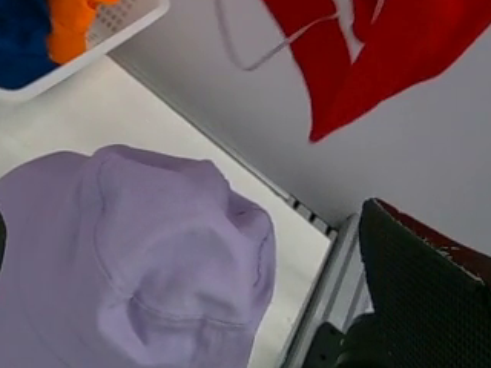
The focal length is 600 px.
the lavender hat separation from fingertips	9 in
